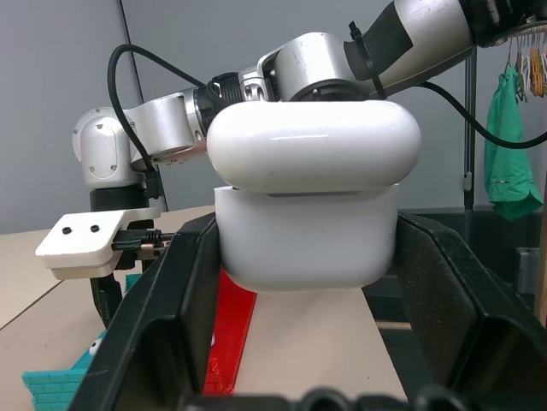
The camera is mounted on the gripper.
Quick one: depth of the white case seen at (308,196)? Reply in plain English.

It's roughly 0.085 metres from the lens.

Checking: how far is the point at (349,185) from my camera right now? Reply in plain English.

0.080 metres.

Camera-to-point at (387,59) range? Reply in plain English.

Around 0.260 metres.

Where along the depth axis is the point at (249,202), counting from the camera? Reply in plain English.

Roughly 0.085 metres from the viewpoint.

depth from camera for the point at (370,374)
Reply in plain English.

Looks like 0.226 metres.

